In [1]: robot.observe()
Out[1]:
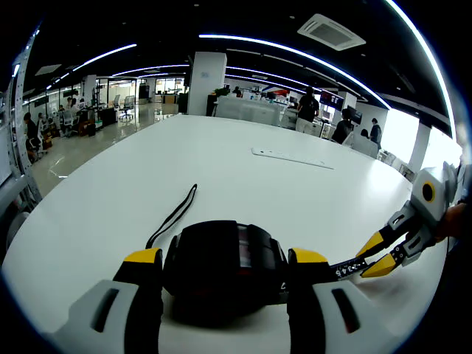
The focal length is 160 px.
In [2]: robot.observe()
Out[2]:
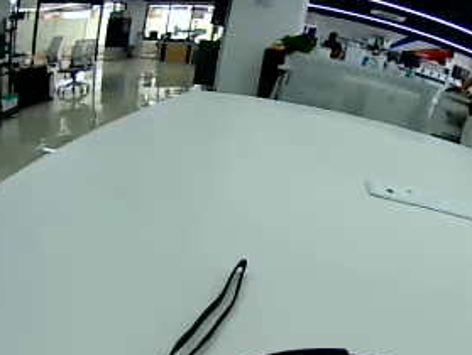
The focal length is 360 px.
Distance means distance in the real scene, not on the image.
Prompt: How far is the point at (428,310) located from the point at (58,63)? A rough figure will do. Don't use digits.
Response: Two hundred thirty-five inches

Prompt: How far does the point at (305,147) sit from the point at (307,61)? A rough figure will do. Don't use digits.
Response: Twenty-four inches

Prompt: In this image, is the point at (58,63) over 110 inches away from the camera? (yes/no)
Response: Yes

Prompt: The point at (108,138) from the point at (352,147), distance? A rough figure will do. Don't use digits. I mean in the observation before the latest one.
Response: One hundred sixty-one inches

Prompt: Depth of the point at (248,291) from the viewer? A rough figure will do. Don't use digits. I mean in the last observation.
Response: Nine inches

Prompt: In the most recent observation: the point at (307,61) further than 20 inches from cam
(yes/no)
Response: Yes

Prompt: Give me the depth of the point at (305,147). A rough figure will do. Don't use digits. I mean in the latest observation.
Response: Twenty-three inches

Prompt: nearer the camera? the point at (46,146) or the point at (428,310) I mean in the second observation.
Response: The point at (428,310)

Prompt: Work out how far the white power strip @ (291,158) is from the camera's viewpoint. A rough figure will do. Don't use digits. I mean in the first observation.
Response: Eighteen inches

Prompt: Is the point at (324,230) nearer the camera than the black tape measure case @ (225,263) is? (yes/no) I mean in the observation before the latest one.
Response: No

